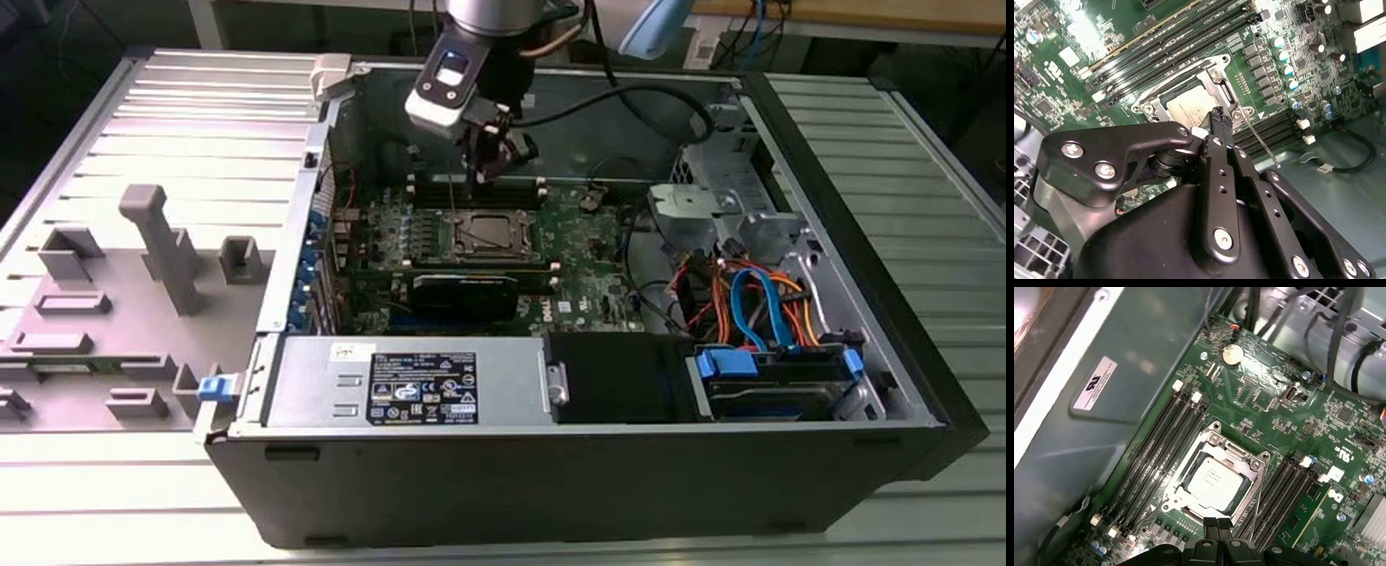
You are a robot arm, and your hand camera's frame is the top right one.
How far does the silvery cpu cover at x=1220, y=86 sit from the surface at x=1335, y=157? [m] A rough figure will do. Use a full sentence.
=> The distance from the surface at x=1335, y=157 to the silvery cpu cover at x=1220, y=86 is 0.13 m.
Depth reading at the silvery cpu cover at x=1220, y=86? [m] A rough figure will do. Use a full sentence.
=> The silvery cpu cover at x=1220, y=86 lies at roughly 0.20 m from the camera.
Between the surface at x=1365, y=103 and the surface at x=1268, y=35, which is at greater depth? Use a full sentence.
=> Comparing the surface at x=1268, y=35 and the surface at x=1365, y=103, the more distant object is the surface at x=1365, y=103.
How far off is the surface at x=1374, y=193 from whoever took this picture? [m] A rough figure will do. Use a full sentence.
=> The surface at x=1374, y=193 has a depth from the camera of 0.17 m.
